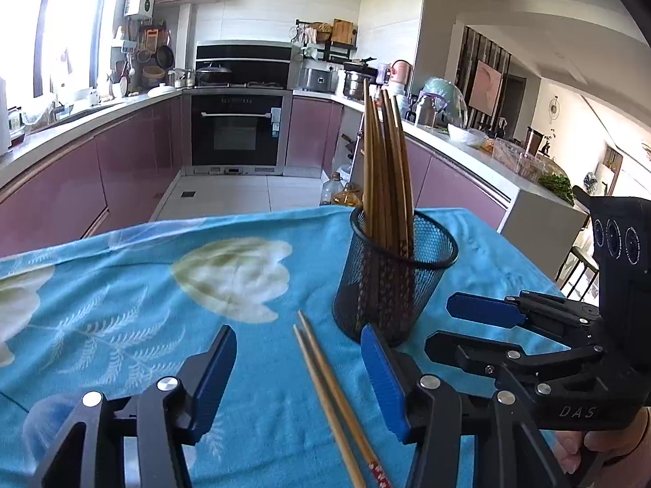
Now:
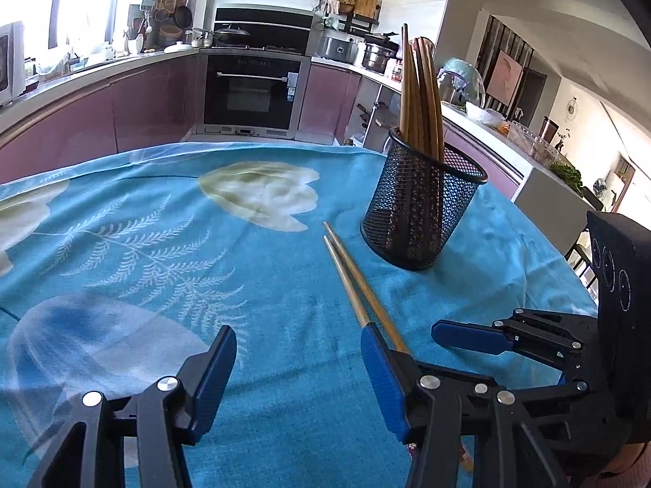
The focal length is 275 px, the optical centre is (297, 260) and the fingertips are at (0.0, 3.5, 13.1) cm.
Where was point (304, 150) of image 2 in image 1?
[275, 219]
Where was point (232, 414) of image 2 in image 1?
out of view
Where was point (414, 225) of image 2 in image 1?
[383, 308]
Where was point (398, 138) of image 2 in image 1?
[361, 228]
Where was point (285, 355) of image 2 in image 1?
[256, 449]
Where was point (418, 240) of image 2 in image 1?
[387, 322]
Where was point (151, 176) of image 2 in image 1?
[129, 264]
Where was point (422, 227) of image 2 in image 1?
[391, 308]
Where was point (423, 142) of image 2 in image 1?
[391, 219]
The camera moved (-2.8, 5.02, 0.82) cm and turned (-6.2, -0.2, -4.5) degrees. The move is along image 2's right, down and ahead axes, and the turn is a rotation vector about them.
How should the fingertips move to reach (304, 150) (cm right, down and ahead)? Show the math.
Same point in image 1: (275, 219)
Lens distortion: too large to triangulate
Depth by eye ≈ 33.1 cm
Right of the camera ≈ 0.8 cm
Down from the camera ≈ -14.0 cm
From the fingertips = (right, down, depth) − fingertips = (0.8, -14.0, 33.1) − (0.0, 3.5, 13.1) = (0.8, -17.5, 20.0) cm
Would closing now pinch that exact spot? no
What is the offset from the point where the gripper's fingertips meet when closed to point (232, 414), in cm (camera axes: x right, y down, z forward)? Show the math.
Same point in image 1: out of view, so can't triangulate
Depth by eye ≈ 11.9 cm
Right of the camera ≈ -3.3 cm
Down from the camera ≈ 7.7 cm
From the fingertips = (right, down, depth) − fingertips = (-3.3, 7.7, 11.9) − (0.0, 3.5, 13.1) = (-3.3, 4.2, -1.2) cm
Would closing now pinch that exact spot? no
